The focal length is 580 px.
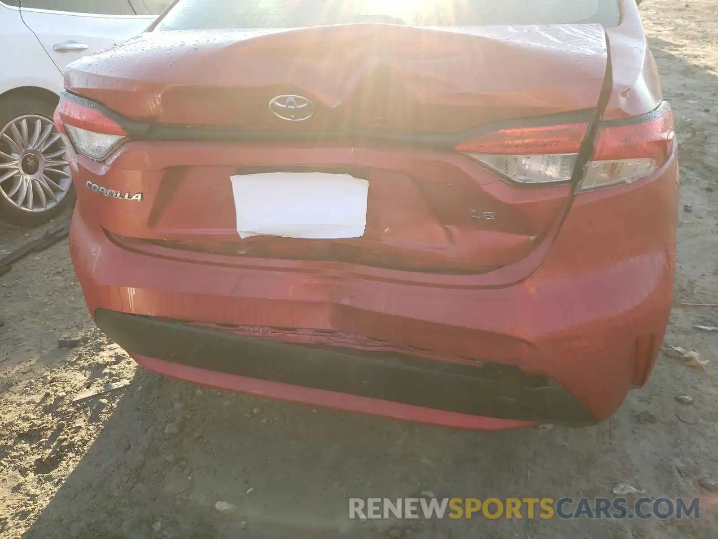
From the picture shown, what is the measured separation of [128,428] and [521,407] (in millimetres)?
1481

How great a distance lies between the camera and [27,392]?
2.41m

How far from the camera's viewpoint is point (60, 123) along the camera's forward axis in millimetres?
1764

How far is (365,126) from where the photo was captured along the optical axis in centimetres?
140

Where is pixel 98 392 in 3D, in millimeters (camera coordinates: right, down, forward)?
(-1069, 505, 2395)

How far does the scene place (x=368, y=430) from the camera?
7.18ft

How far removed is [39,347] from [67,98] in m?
1.45

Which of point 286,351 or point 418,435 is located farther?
point 418,435

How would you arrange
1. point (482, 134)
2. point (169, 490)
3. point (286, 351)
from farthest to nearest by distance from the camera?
1. point (169, 490)
2. point (286, 351)
3. point (482, 134)

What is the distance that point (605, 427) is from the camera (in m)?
2.16

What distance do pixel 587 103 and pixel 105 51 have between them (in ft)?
4.56

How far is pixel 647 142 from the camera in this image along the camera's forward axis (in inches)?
55.0

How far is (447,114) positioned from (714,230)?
117 inches

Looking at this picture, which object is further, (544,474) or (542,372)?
(544,474)

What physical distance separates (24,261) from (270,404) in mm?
2131

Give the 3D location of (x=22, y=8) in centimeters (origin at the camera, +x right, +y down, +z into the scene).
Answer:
(-215, -166, 373)

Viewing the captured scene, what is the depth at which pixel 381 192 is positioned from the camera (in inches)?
56.4

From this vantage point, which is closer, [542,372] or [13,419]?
[542,372]

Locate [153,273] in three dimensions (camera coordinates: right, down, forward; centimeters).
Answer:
(-58, 1, 165)

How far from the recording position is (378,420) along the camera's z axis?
7.32 feet

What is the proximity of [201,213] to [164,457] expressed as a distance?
1013 mm

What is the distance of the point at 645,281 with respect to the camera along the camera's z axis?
1481mm

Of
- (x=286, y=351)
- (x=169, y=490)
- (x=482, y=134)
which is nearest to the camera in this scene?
(x=482, y=134)
